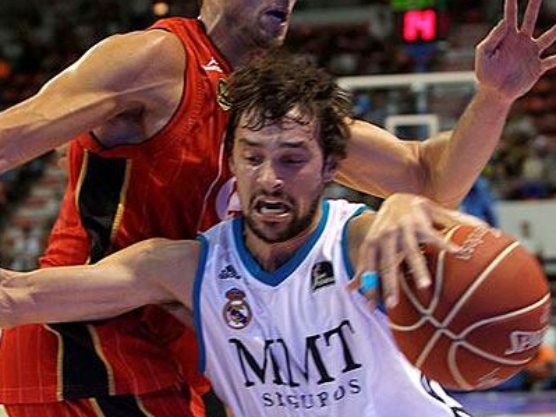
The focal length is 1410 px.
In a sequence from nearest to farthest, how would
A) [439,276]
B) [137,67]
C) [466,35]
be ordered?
[439,276]
[137,67]
[466,35]

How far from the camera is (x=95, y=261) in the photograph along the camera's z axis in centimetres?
369

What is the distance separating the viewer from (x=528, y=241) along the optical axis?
54.2 ft

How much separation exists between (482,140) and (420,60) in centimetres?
991

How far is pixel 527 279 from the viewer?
3010mm

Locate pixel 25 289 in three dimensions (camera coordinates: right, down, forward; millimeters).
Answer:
(-625, 200, 3503)

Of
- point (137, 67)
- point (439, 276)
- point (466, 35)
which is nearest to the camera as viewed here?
point (439, 276)

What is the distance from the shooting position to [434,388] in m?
3.30

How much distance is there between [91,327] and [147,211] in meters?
0.33

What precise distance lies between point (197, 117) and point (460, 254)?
0.97 meters

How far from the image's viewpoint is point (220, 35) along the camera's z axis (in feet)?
12.9

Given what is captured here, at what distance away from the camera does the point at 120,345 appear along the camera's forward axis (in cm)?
361

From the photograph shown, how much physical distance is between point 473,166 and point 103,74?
1167 millimetres

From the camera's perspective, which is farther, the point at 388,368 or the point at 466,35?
the point at 466,35

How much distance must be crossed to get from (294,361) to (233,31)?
109 centimetres

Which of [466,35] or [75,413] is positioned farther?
[466,35]

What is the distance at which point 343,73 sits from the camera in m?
20.7

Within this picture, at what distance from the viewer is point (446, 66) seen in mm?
16075

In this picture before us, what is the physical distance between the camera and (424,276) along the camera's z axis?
2.77 metres

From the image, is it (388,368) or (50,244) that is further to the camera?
(50,244)

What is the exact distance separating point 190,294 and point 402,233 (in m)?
0.80

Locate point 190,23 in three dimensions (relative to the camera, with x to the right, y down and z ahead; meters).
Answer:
(-0.24, -0.51, 3.90)

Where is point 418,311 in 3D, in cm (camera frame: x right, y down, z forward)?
(29, 22, 297)
